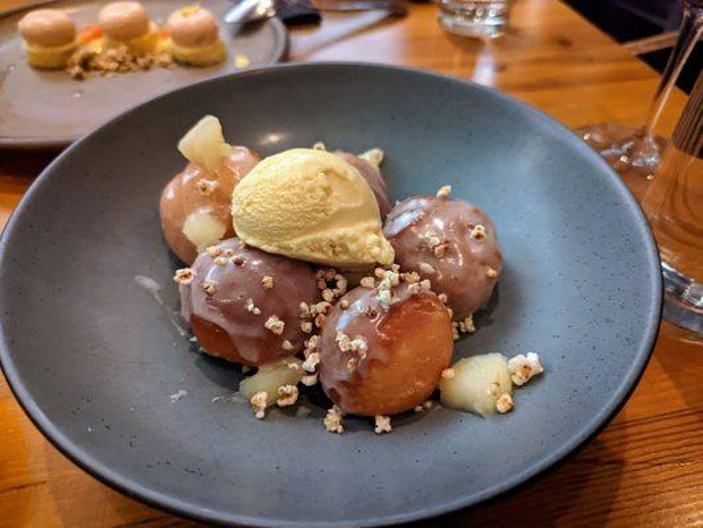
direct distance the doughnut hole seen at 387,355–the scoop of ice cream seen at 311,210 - 0.064 meters
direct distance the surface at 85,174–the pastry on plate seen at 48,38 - 0.185 meters
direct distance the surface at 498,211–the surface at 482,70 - 0.174 meters
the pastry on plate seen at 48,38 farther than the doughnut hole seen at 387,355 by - 0.218 meters
